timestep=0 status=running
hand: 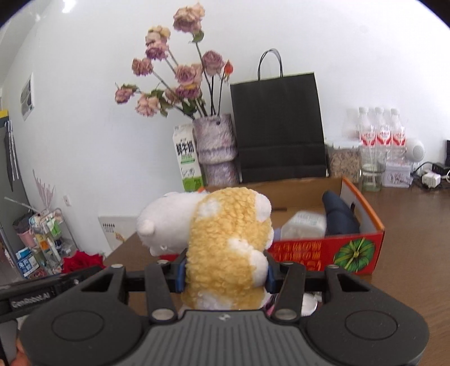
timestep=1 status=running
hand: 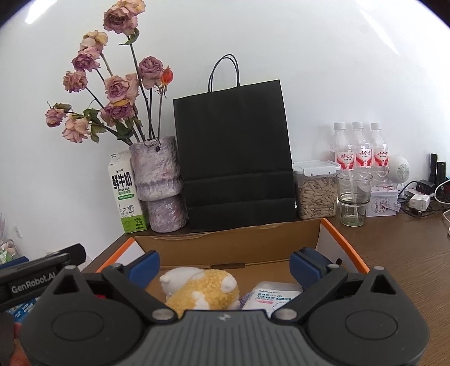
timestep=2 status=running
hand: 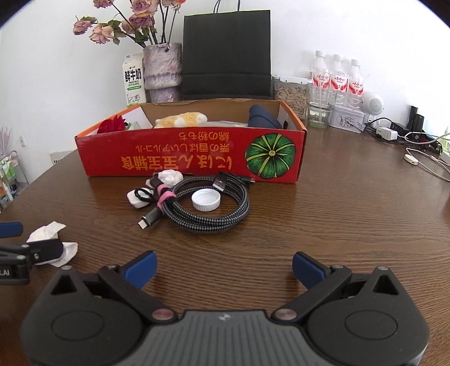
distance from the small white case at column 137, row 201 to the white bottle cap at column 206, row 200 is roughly 3.0 in
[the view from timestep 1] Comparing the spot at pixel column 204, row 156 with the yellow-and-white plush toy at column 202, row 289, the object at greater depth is the spot at pixel column 204, row 156.
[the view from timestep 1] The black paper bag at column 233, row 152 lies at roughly 18.1 in from the camera.
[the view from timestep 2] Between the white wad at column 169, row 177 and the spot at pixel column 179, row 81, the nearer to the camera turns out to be the white wad at column 169, row 177.
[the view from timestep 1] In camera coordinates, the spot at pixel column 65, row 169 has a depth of 26.2 in.
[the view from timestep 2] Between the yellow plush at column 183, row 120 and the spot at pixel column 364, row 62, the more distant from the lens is the spot at pixel column 364, row 62.
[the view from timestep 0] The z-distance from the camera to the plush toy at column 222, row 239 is 4.2 in.
